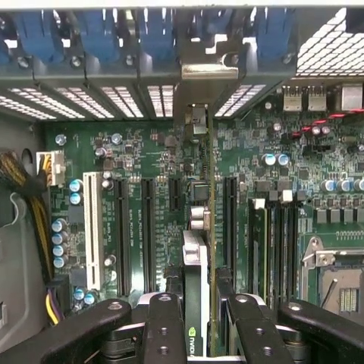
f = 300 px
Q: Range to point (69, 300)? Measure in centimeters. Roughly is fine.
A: 22 centimeters or so.
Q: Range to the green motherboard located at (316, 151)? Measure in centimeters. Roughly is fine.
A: 22 centimeters or so.
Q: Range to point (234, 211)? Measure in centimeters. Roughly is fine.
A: 23 centimeters or so.
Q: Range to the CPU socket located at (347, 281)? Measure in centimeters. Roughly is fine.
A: 23 centimeters or so.
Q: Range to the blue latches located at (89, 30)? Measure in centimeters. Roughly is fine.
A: 10 centimeters or so.
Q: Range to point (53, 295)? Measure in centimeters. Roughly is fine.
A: 20 centimeters or so.
